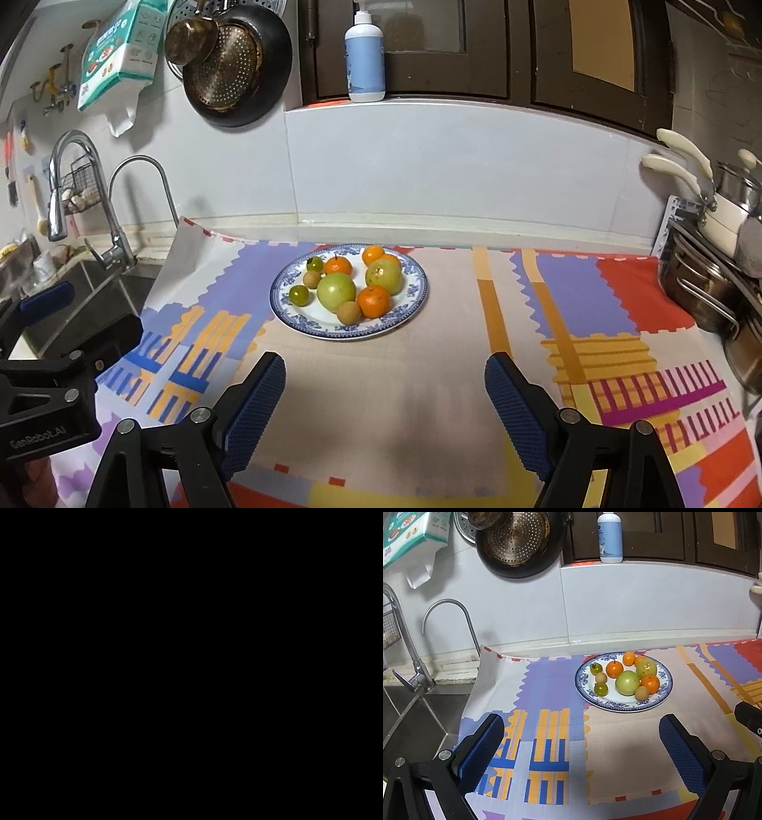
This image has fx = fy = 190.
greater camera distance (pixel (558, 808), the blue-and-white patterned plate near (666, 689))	the blue-and-white patterned plate near (666, 689)
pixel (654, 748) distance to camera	26.2cm
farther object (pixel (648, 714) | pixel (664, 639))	pixel (664, 639)
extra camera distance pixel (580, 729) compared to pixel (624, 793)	11.2cm
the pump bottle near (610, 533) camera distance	36.7cm
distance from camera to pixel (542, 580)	43.4cm
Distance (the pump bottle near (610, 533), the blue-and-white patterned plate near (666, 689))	38.7cm
